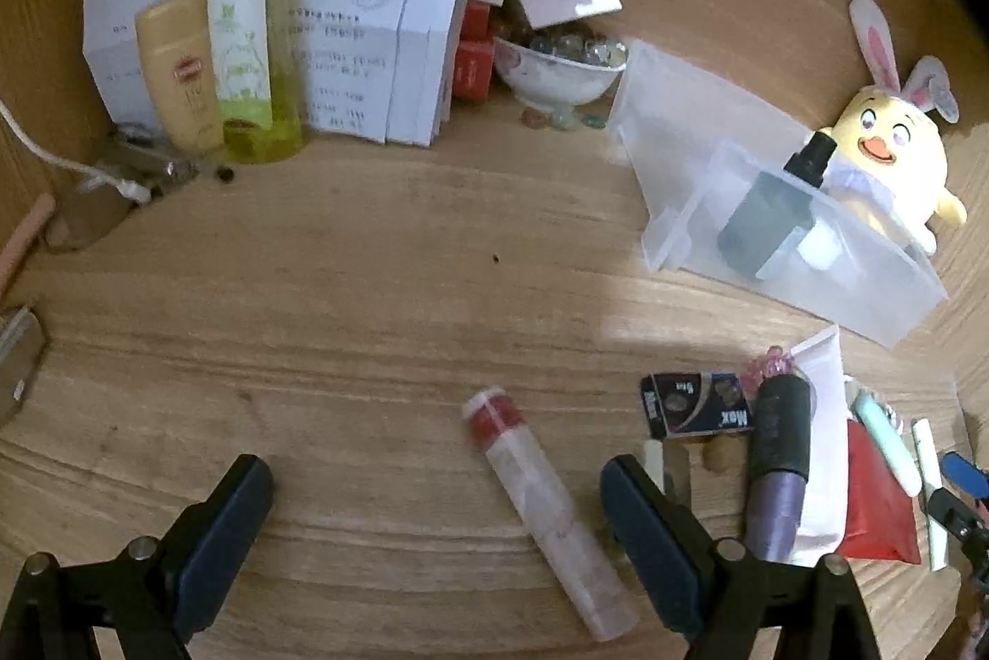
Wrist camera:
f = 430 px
Q1. To bring the red cap located at (497, 420) toward the yellow tube located at (179, 67), should the gripper drag it leftward in the image?
A1. yes

Q2. A robot computes the horizontal offset from the purple tube located at (777, 470) to the green bottle located at (242, 25) in image pixels, with x increasing rightward. Is that offset positive or negative?
A2. negative

Q3. Measuring horizontal pixel position from the image's left edge, is the red cap located at (497, 420) farther from that edge than the green bottle located at (242, 25)?
A3. yes

Q4. If a person looks straight into the lens, is the yellow tube located at (179, 67) on their left side relative to the purple tube located at (777, 470)?
A4. no

